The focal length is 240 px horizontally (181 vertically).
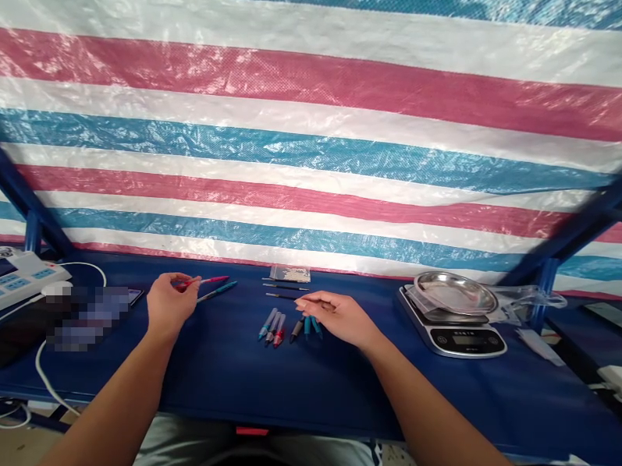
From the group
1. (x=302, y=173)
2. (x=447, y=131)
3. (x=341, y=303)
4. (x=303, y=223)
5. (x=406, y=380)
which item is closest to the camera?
(x=406, y=380)

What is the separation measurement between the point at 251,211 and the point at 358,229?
264 mm

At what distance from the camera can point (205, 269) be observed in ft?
1.97

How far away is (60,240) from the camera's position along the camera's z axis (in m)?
0.56

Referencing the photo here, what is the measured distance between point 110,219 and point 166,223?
0.447 ft

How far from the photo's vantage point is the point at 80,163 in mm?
481

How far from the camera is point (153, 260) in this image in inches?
24.44

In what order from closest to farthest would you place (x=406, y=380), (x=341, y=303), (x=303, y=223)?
(x=406, y=380) → (x=341, y=303) → (x=303, y=223)

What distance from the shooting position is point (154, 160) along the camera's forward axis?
50.1 centimetres

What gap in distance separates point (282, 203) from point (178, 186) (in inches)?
9.46

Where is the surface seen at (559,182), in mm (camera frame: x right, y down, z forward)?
(419, -111, 475)

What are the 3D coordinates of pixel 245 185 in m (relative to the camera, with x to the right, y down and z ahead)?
(-0.145, -0.138, 0.541)

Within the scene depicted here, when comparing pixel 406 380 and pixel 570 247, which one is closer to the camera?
pixel 406 380

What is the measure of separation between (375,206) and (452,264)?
0.894ft

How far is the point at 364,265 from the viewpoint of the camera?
2.089ft

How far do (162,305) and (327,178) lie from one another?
43.0cm

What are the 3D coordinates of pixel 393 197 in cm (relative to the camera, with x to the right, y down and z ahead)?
(15.9, -9.2, 50.9)

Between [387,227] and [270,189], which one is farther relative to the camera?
[387,227]

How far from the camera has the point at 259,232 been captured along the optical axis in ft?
1.97

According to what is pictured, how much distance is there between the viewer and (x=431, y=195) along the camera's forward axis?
49.9cm

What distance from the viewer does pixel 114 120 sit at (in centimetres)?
44.7

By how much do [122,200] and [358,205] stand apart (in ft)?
1.77

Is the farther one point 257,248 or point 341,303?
point 257,248
